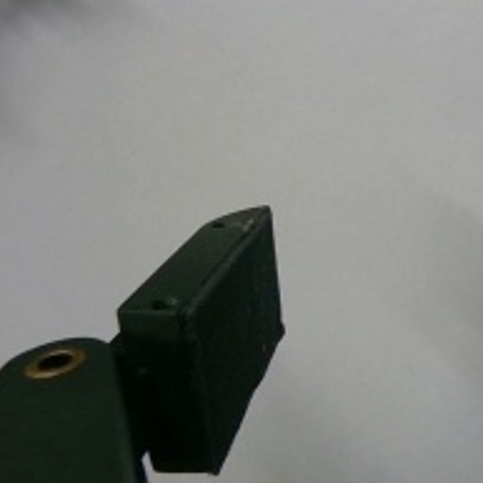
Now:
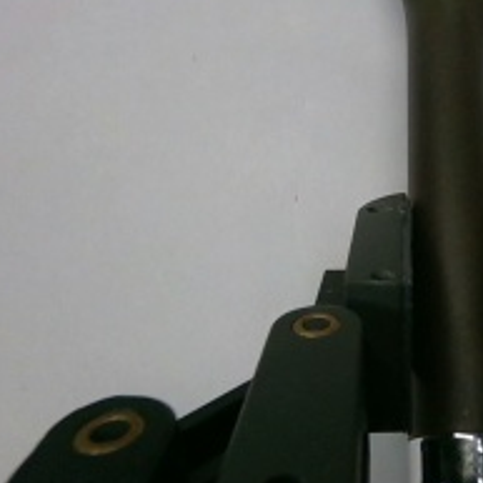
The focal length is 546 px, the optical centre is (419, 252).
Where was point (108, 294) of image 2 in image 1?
[430, 316]
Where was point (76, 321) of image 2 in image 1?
[400, 330]
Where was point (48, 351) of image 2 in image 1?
[376, 347]
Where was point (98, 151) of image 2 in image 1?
[434, 194]
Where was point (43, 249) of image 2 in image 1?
[380, 262]
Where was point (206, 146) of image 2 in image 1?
out of view
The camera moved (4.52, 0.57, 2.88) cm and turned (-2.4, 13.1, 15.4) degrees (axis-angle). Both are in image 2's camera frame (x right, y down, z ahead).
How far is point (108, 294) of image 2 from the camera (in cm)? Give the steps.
Same point in image 1: (430, 316)
Lens distortion: small
With the camera's turn undone = (430, 316) rotated by (2.4, -13.1, -15.4) degrees = (319, 306)
Parallax in x = 319 − 108 = 211 px
Pixels from centre = 319 − 419 = -100 px
Depth = (focal length × move right − pixels from centre × move ahead) ÷ parallax = (546 × 4.52 − (-100) × 2.88) ÷ 211 = (2467.92 − (-288)) ÷ 211 = 2755.92 ÷ 211 = 13.1 cm
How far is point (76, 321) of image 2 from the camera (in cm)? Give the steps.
Same point in image 1: (400, 330)
Lens distortion: small
With the camera's turn undone = (400, 330) rotated by (2.4, -13.1, -15.4) degrees = (293, 328)
Parallax in x = 293 − 76 = 217 px
Pixels from centre = 293 − 419 = -126 px
Depth = (focal length × move right − pixels from centre × move ahead) ÷ parallax = (546 × 4.52 − (-126) × 2.88) ÷ 217 = (2467.92 − (-362.88)) ÷ 217 = 2830.8 ÷ 217 = 13.0 cm
